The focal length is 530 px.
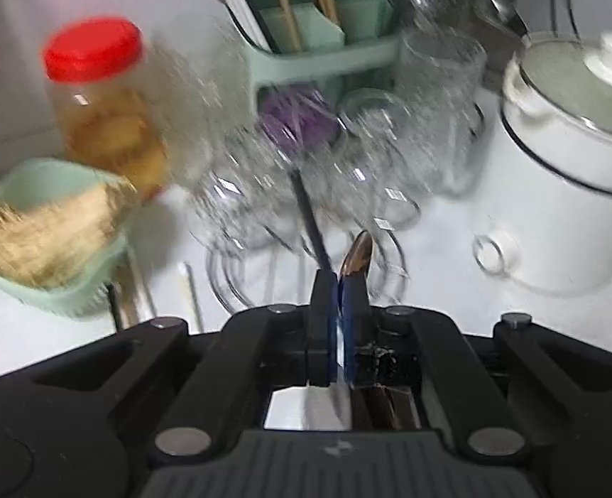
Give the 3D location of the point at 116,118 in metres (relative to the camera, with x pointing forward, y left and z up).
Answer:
(0.440, 0.169, 0.110)

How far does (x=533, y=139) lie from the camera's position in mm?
372

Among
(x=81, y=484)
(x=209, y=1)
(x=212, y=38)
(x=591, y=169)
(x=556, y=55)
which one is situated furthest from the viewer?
(x=209, y=1)

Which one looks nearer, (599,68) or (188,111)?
(599,68)

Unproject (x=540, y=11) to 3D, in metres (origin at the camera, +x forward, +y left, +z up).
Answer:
(0.699, -0.360, 0.355)

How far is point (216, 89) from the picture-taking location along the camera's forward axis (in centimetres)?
44.1

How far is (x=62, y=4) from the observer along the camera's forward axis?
43.1 centimetres

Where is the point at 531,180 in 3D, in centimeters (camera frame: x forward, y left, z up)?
(38.9, -17.6, 5.0)

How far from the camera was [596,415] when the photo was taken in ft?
0.215

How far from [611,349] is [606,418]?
0.422 metres

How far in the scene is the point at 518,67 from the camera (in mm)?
391

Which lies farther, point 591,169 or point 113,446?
point 591,169

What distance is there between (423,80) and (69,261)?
0.336m

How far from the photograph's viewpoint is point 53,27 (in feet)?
1.454

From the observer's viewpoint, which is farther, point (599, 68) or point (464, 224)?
point (464, 224)

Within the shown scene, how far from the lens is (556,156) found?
360mm

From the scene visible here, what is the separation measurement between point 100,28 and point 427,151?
32.7cm

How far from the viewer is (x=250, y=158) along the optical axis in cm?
38.7

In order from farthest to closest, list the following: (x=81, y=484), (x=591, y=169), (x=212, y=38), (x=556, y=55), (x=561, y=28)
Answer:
(x=561, y=28) > (x=212, y=38) > (x=556, y=55) > (x=591, y=169) > (x=81, y=484)

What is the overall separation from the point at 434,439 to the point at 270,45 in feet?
1.428

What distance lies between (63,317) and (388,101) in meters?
0.329

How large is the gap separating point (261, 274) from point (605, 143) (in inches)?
11.74

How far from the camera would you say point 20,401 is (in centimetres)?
7.0
